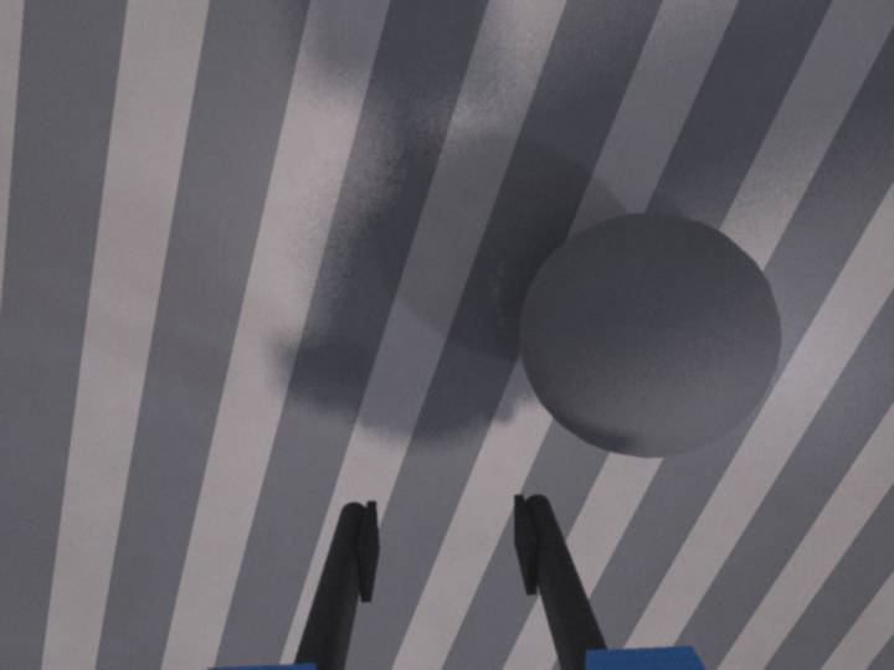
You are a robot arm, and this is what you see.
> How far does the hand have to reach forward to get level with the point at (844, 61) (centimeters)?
4.4 centimeters more.
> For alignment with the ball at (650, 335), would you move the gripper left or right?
Right for the ball at (650, 335).
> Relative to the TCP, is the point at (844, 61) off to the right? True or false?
True
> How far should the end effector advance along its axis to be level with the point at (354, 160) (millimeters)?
44 millimeters or so.
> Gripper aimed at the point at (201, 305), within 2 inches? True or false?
False
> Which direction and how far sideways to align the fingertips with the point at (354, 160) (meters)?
0.027 meters to the left, more or less.
